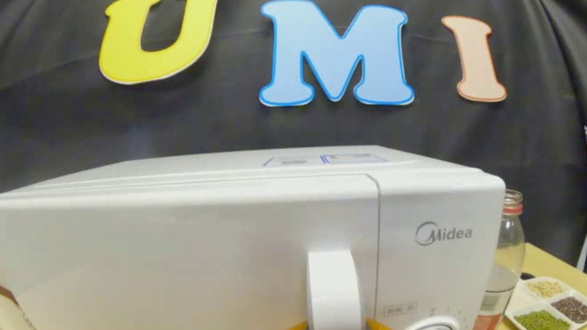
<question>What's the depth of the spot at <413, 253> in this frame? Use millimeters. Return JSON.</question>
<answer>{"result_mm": 137}</answer>
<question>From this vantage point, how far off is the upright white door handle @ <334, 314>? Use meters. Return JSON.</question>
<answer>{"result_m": 0.105}</answer>
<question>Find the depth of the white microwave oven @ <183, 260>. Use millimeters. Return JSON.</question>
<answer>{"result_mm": 137}</answer>
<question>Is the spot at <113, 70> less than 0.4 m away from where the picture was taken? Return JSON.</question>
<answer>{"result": false}</answer>
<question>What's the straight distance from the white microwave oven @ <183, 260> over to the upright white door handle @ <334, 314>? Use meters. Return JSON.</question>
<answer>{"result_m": 0.085}</answer>
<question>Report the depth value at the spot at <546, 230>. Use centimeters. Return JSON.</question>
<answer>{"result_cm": 60.3}</answer>
